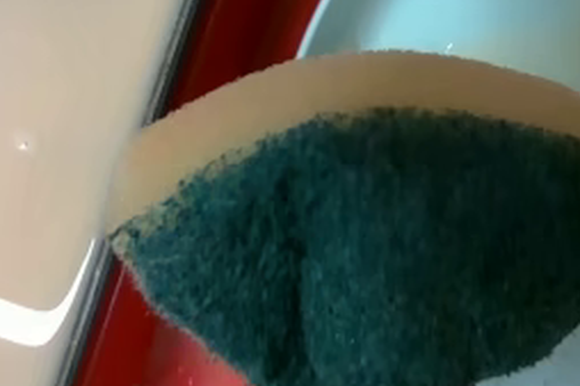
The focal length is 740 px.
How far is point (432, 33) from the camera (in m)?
0.170
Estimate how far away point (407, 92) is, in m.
0.077
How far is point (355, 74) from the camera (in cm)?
7.9
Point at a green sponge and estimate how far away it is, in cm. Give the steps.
Position in the image: (384, 254)
Edges: (250, 379), (498, 121)
Size in pixels = sqrt((498 - 250)^2 + (379 - 121)^2) = 358 px
Actual size: about 3.9 cm
Depth = focal length * actual size / size in pixels = 740 * 3.9 / 358 = 8.1 cm
